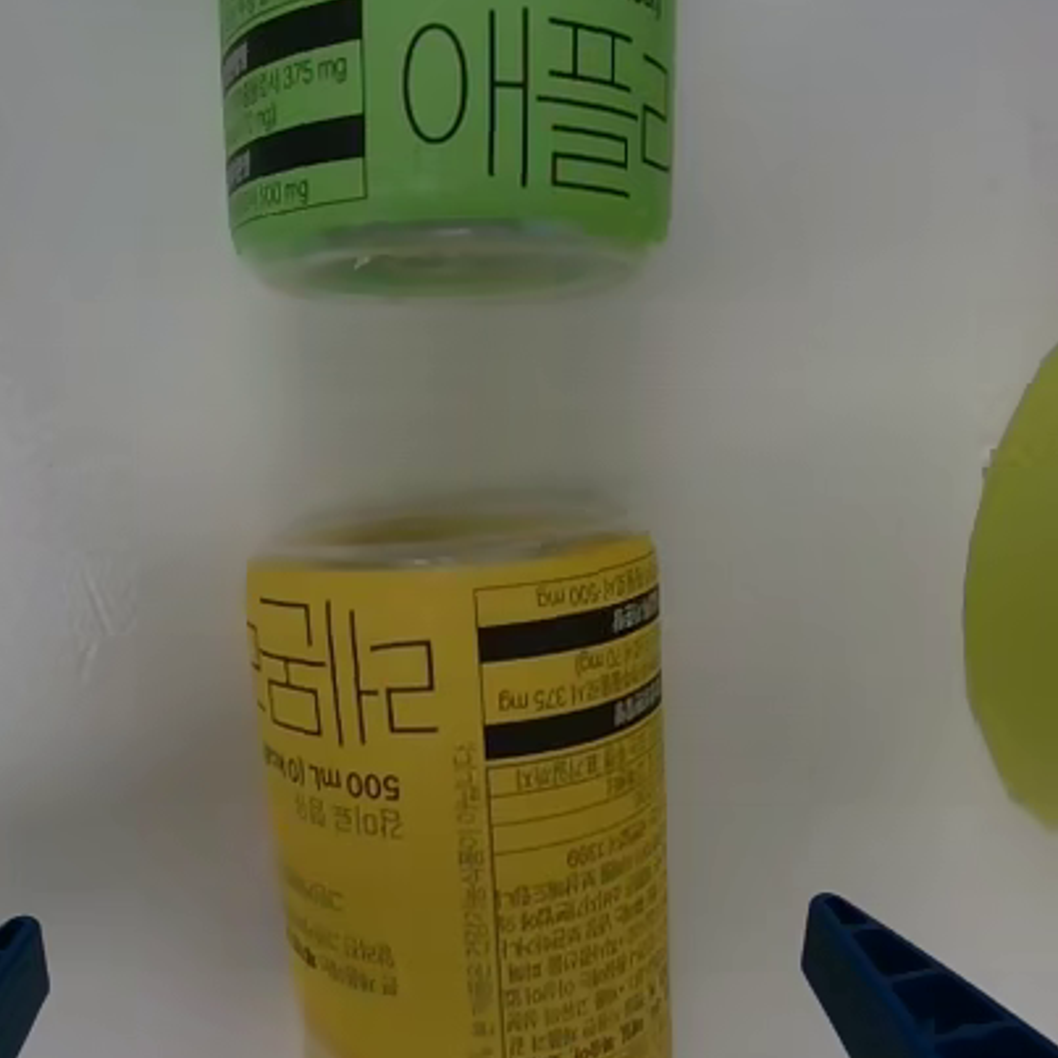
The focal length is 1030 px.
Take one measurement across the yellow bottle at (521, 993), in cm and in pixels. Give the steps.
True span ≈ 5.6 cm
Edge pixels: (303, 1000), (665, 989)
Span in pixels = √((665 - 303)² + (1000 - 989)²) = 362 px
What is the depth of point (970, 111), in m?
0.211
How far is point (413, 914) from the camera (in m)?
0.142
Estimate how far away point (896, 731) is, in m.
0.236
